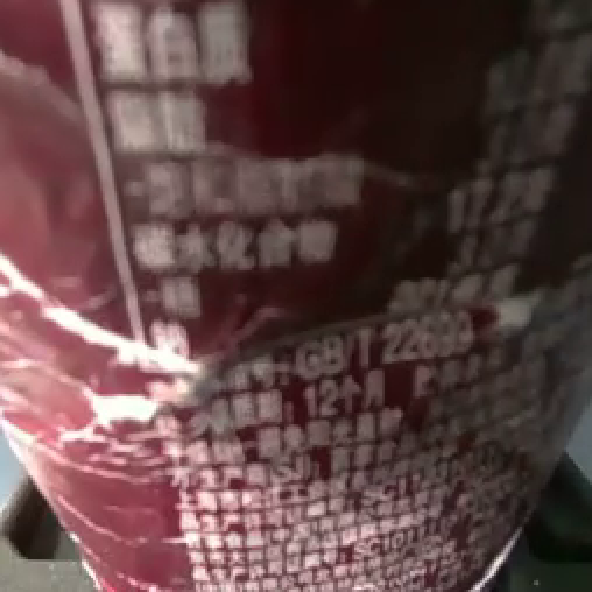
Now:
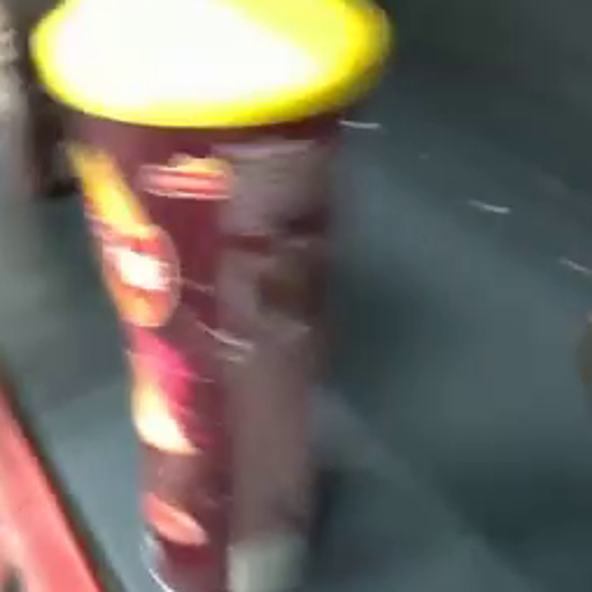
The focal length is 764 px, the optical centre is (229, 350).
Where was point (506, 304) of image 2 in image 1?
out of view
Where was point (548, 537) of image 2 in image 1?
out of view
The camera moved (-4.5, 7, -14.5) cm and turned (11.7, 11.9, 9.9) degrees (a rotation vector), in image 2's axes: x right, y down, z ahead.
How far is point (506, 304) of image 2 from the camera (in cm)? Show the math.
In image 1: out of view, so can't triangulate
Depth: about 42.3 cm
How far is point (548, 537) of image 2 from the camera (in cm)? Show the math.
In image 1: out of view, so can't triangulate
Depth: about 31.8 cm
